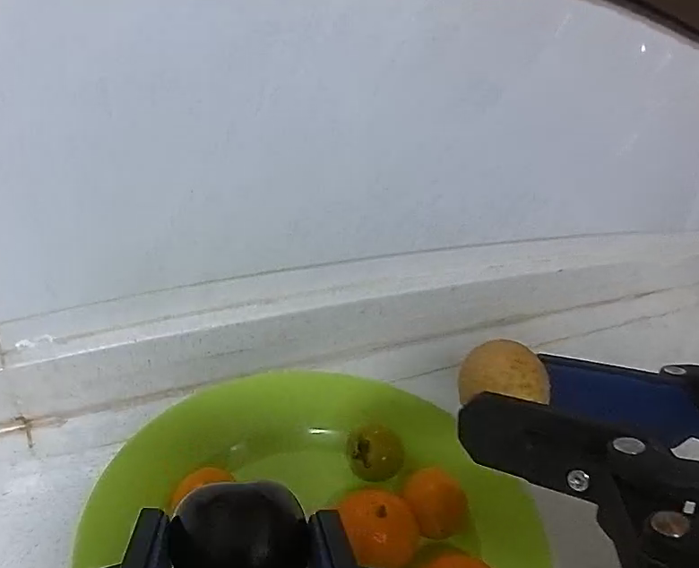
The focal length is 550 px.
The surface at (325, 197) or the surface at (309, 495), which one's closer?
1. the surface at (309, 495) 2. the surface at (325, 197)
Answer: 1
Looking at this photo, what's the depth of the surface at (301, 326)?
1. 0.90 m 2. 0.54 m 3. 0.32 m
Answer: 3
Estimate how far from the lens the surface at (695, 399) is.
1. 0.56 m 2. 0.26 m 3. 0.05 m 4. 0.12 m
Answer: 4
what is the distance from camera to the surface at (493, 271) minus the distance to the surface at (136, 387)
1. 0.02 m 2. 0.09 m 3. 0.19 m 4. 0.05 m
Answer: 2
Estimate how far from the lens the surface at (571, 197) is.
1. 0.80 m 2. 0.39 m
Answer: 2
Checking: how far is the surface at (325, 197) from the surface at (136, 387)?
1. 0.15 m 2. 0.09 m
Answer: 1
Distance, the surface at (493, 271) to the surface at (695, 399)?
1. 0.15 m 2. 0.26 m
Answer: 2
